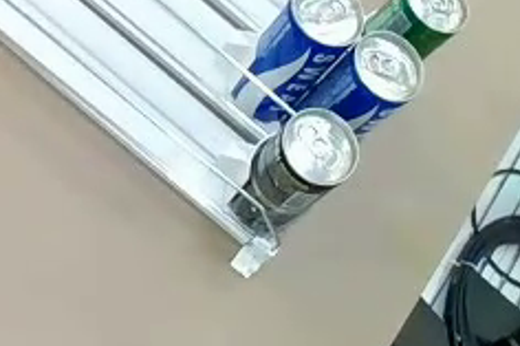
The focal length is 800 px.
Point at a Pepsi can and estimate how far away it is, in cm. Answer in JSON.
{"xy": [380, 76], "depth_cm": 51.2}
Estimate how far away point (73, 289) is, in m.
0.541
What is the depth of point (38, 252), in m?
0.536
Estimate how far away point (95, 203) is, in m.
0.562
